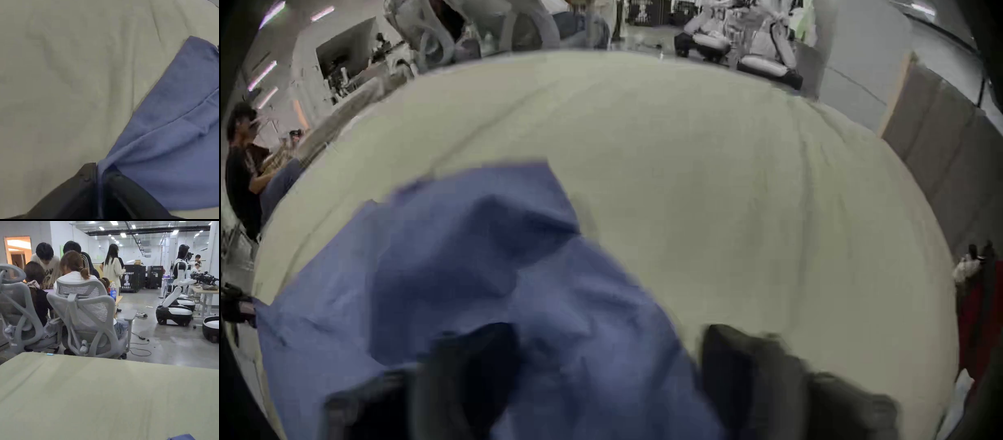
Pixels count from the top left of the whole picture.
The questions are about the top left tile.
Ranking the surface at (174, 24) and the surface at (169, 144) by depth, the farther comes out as the surface at (174, 24).
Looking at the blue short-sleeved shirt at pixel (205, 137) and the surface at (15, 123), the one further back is the blue short-sleeved shirt at pixel (205, 137).
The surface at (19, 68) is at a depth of 167mm.
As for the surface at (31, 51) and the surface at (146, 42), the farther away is the surface at (146, 42).
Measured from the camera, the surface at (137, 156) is 152mm away.
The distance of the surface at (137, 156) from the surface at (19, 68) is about 155mm.
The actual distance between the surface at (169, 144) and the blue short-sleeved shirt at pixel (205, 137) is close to 65mm.
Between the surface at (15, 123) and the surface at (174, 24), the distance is 399mm.
